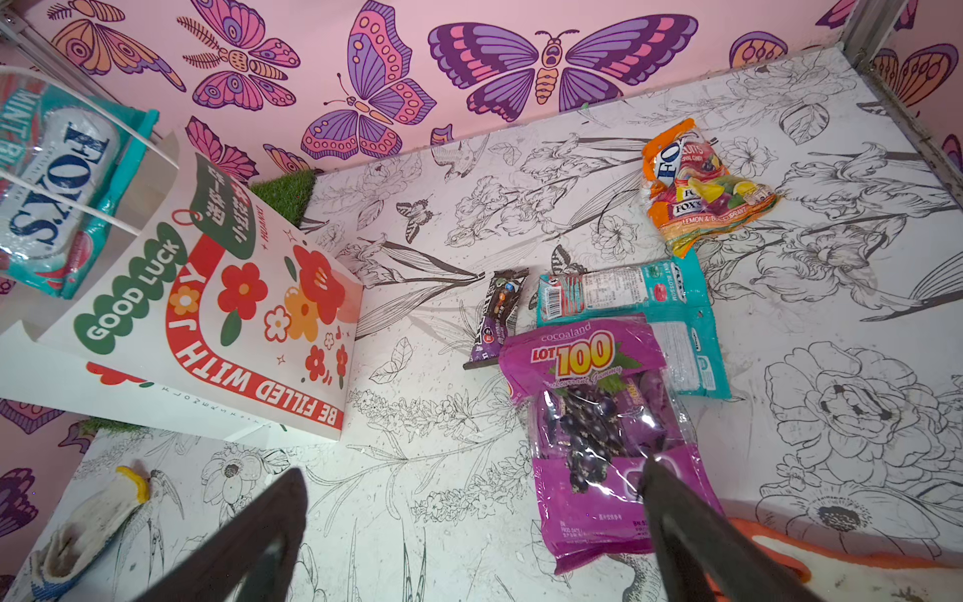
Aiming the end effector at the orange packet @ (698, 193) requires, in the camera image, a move up.
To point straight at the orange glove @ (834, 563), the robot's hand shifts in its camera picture down.
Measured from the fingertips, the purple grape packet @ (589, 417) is nineteen centimetres away.
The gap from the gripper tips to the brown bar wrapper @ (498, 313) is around twenty-nine centimetres.
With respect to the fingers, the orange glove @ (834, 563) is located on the right.
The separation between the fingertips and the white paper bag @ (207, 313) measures twenty-seven centimetres.
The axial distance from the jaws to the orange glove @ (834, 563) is six centimetres.
